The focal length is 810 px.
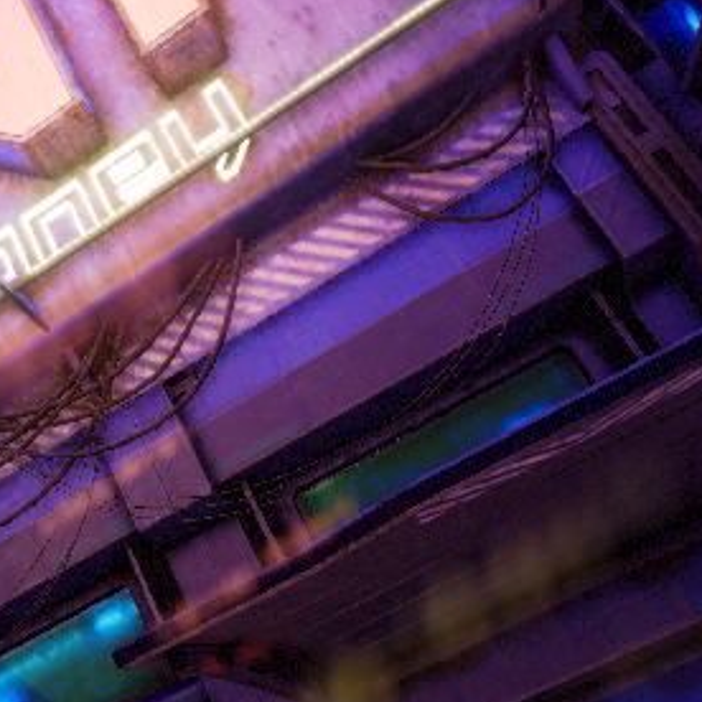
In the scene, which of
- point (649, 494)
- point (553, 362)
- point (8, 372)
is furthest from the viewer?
point (553, 362)

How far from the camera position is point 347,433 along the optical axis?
325 inches

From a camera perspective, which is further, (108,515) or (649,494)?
(108,515)

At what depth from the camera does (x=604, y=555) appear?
273 inches

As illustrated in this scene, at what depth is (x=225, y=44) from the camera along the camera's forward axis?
8319 mm

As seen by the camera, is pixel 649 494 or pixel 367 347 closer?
pixel 649 494

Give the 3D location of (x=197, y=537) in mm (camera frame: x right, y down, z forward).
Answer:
(-1591, 1934, 8161)

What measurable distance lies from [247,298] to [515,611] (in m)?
3.87

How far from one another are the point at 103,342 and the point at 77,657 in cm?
346

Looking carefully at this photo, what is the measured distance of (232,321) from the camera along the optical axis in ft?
27.1

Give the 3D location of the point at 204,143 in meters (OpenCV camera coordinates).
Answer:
(-1.43, -1.88, 8.03)

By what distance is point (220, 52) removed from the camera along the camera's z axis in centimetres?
825

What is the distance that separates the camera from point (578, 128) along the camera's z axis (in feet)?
27.6

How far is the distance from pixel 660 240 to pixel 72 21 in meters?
6.16

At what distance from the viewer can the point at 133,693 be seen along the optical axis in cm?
790

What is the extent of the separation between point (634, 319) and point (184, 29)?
4866 millimetres

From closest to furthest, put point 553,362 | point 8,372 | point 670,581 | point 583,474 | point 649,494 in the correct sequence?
point 583,474, point 649,494, point 670,581, point 8,372, point 553,362

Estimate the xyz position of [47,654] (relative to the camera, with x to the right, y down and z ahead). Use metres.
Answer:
(-3.35, 3.35, 8.19)

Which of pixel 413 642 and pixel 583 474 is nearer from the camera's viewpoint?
pixel 583 474

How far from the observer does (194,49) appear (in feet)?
26.4

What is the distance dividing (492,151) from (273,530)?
391 cm

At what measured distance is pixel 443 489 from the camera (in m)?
3.08

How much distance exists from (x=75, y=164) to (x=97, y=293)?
1395mm
